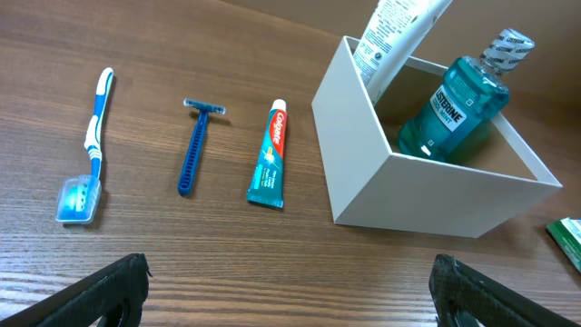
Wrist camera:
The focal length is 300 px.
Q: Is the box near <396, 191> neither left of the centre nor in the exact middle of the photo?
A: yes
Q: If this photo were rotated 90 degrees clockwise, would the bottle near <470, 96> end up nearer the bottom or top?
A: bottom
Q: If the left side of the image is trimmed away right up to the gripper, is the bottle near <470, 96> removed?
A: no
